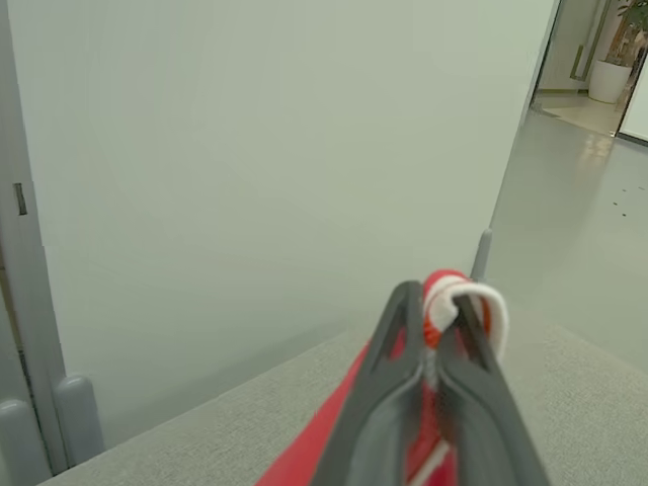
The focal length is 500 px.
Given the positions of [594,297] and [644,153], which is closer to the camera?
[594,297]

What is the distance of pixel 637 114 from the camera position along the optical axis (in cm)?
355.4

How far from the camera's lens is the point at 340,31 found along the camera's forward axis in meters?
0.713

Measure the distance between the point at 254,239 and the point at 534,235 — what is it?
1604 millimetres

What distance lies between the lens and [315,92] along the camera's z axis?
0.729m

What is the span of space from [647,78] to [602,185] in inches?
58.21

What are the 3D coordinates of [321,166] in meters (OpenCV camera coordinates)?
(-0.001, -0.120, 0.794)

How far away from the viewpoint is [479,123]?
102.1 cm

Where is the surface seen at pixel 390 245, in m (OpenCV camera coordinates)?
(0.135, 0.004, 0.995)

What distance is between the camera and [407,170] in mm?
930

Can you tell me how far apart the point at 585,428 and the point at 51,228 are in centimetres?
61.7

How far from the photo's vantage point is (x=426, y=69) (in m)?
0.850

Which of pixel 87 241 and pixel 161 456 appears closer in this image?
pixel 161 456

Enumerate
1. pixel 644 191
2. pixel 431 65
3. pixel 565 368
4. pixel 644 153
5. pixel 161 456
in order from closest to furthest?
pixel 161 456
pixel 565 368
pixel 431 65
pixel 644 191
pixel 644 153

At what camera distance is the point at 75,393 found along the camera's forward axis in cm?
68.7

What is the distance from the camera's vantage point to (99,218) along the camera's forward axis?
61.8 centimetres

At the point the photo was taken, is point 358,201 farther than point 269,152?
Yes

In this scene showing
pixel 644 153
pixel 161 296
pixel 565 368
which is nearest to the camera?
pixel 565 368

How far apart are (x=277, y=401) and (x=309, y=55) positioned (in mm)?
460

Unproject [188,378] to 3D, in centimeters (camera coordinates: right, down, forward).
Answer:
(-20.7, 21.2, 80.8)

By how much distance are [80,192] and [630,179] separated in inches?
121.88

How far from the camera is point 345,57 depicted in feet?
2.419

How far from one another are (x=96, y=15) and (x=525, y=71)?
85.8 centimetres
